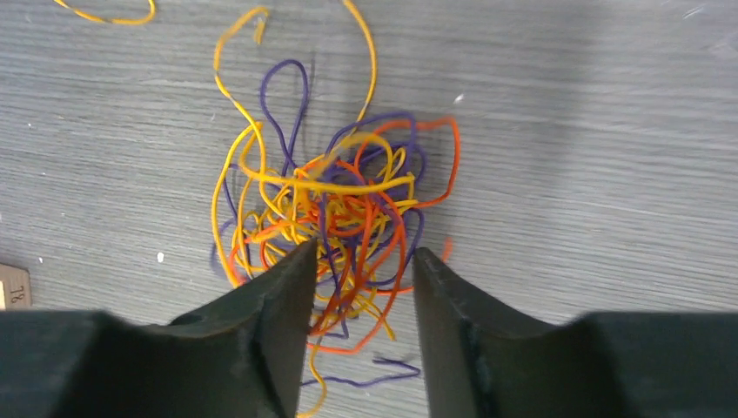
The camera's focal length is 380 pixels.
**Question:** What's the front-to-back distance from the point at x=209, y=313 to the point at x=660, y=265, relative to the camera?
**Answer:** ~8.1 cm

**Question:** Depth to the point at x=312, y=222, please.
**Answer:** ~16.0 cm

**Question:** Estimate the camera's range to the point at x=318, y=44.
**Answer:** ~16.1 cm

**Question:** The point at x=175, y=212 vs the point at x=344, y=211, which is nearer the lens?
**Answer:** the point at x=344, y=211

